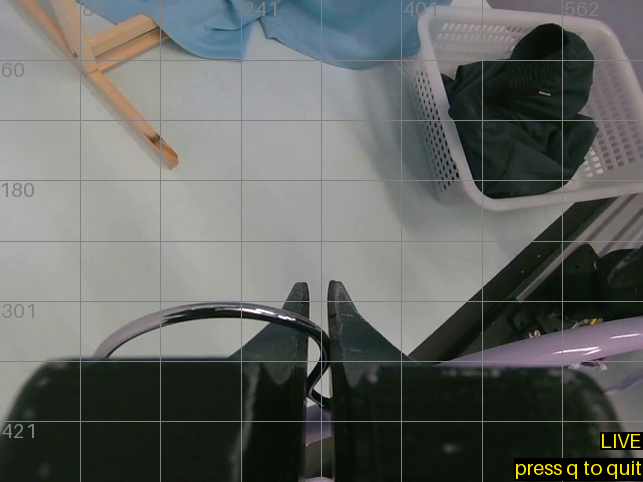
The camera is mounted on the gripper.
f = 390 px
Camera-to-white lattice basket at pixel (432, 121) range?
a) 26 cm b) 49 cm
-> b
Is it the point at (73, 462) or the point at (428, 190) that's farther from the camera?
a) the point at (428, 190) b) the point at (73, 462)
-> a
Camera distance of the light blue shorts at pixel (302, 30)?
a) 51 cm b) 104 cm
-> a
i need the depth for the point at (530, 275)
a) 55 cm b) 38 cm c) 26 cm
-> a
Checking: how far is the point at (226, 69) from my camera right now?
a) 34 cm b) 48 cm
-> b
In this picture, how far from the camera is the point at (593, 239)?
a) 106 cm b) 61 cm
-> b
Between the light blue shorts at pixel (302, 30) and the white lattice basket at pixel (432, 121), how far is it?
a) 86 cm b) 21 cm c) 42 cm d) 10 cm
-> b
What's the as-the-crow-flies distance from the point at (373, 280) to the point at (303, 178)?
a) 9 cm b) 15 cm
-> b
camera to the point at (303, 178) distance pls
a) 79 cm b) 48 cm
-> b
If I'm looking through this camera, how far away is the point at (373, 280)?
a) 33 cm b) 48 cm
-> b
